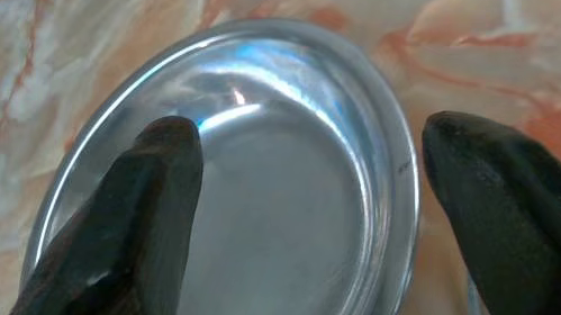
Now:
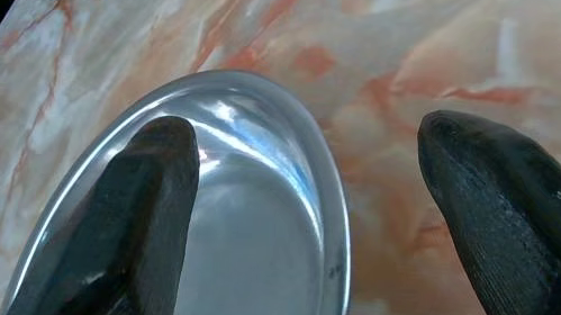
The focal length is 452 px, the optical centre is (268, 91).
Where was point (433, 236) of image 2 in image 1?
hidden
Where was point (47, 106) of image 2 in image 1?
[26, 75]
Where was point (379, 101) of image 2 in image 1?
[397, 51]
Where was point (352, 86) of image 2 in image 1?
[369, 39]
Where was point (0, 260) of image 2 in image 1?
out of view
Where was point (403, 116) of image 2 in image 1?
[421, 61]
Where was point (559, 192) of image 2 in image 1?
on the gripper
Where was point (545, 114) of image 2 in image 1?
[548, 53]
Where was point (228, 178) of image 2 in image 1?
[253, 124]
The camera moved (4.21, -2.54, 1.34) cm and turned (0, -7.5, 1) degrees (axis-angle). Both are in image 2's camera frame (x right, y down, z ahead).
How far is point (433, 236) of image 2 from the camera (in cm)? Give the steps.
In image 1: hidden, so can't triangulate
Depth ≈ 15.1 cm
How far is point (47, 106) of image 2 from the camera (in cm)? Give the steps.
In image 1: (26, 75)
Lens distortion: small
With the camera's turn undone = (26, 75) rotated by (0, 7.5, -1) degrees = (97, 79)
Shift in x = 97 - 47 = 50 px
Pixels from centre = 97 - 268 = -171 px
Depth = (focal length × move right - pixels from centre × move ahead) / shift = (452 × 4.21 - (-171) × 1.34) / 50 = (1902.92 - (-229.14)) / 50 = 2132.06 / 50 = 42.6 cm
